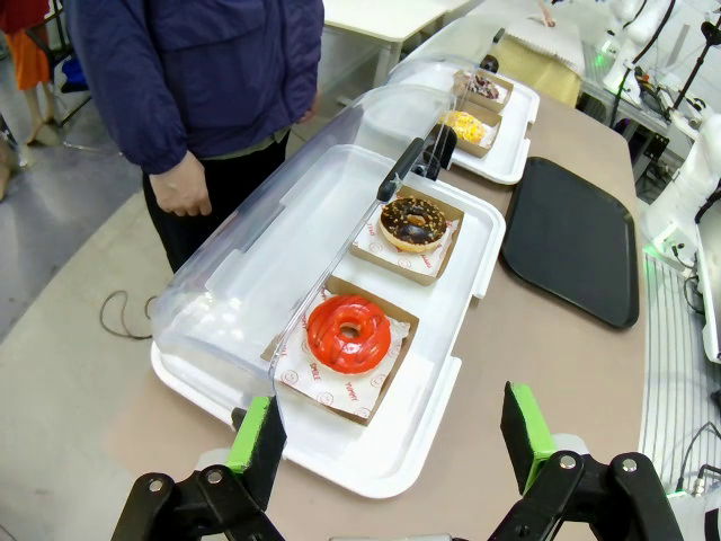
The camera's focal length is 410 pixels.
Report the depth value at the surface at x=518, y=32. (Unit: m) approx. 1.417 metres
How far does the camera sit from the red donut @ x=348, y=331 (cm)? approx. 44.1 centimetres
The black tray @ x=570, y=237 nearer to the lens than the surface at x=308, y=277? nope
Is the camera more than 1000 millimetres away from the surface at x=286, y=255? nope
